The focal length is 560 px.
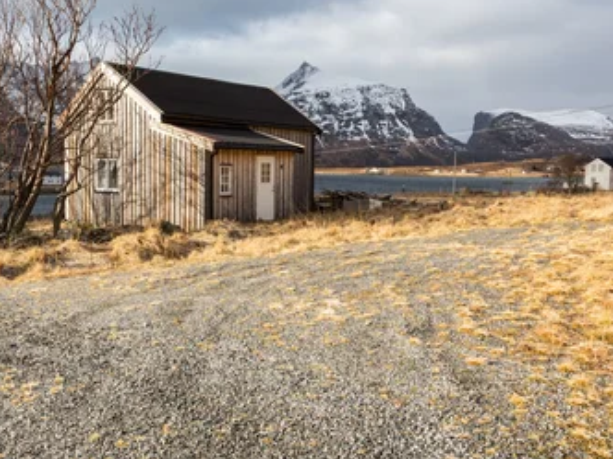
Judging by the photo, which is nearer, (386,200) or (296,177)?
(296,177)

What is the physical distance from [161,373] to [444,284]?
4.09 meters

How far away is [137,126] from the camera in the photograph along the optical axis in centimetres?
1784

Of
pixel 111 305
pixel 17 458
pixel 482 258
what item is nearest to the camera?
pixel 17 458

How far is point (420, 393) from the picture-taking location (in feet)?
13.2

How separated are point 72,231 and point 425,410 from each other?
535 inches

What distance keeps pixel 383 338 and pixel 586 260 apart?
421 cm

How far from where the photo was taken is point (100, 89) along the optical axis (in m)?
16.8

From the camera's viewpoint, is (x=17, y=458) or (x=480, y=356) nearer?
(x=17, y=458)

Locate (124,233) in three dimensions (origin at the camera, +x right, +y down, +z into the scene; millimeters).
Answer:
(-5421, 107, 16174)

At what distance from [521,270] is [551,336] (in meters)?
2.77

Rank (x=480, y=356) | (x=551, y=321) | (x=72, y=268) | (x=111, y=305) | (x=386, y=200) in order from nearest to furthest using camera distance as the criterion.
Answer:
(x=480, y=356), (x=551, y=321), (x=111, y=305), (x=72, y=268), (x=386, y=200)

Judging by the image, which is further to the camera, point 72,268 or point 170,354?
point 72,268

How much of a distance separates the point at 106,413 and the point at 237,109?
18.0 metres

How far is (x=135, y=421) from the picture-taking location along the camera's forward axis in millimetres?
3510

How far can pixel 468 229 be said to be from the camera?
45.5 ft

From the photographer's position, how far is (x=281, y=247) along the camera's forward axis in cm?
1232

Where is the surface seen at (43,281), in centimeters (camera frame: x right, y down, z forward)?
(-450, 88, 918)

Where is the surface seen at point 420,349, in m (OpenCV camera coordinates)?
(0.95, 1.02, 4.93)

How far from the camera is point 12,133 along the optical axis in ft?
46.3

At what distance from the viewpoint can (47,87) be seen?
13.4 meters

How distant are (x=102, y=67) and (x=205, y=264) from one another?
33.6 ft

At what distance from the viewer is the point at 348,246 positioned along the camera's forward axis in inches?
464
